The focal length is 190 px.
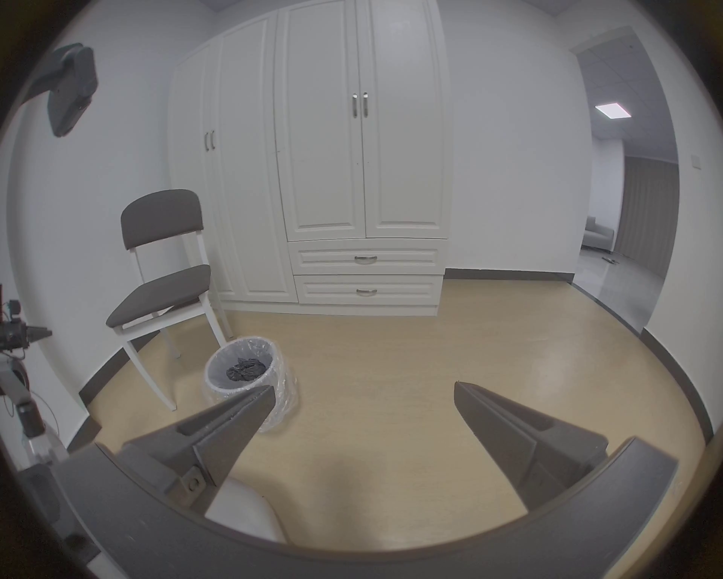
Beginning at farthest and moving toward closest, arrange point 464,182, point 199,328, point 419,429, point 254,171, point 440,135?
point 464,182, point 199,328, point 254,171, point 440,135, point 419,429

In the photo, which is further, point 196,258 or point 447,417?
point 196,258

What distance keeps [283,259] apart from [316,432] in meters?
0.81

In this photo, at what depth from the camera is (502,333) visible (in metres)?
0.89

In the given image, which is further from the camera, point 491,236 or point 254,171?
point 491,236

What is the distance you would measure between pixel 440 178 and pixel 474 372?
2.731 ft

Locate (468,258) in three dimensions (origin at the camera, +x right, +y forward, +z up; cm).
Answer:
(84.7, 143.0, 25.2)

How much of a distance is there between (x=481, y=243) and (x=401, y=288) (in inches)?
34.90

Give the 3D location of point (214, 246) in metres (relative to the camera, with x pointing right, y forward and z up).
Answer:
(-0.883, 0.986, 0.262)

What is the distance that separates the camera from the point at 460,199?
124.3cm

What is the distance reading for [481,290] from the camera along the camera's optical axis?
133.3 cm

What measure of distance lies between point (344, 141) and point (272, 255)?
0.66 m

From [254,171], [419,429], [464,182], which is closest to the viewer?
[419,429]

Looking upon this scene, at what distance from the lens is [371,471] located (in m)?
0.41

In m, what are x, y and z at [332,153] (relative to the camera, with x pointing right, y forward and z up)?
(-0.127, 0.742, 0.595)

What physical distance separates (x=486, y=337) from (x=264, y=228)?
4.134ft

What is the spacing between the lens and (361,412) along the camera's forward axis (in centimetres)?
59.2

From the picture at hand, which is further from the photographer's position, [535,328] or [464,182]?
[464,182]

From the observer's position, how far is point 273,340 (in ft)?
3.04

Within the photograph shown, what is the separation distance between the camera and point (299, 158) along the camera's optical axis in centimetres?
75.7

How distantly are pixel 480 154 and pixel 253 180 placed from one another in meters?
1.45

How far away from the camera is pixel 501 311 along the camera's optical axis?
1070mm

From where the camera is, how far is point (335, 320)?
1.08 meters
